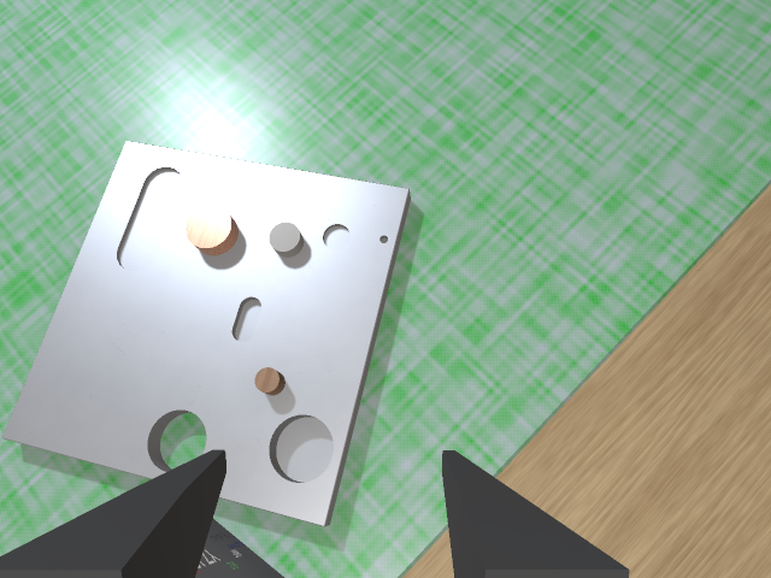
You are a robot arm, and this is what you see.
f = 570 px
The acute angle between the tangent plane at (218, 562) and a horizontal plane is 90°.
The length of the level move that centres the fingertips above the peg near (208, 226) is 18.0 centimetres.
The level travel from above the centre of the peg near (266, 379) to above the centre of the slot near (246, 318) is 4.3 centimetres.
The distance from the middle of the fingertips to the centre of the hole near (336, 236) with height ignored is 14.0 centimetres.
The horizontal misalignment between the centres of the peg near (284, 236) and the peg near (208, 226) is 4.8 centimetres.
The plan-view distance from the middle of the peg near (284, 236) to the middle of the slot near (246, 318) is 5.3 centimetres.
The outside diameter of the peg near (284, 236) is 1.9 centimetres.
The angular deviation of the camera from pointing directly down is 19°.
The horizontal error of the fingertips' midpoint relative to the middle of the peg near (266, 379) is 8.4 centimetres.
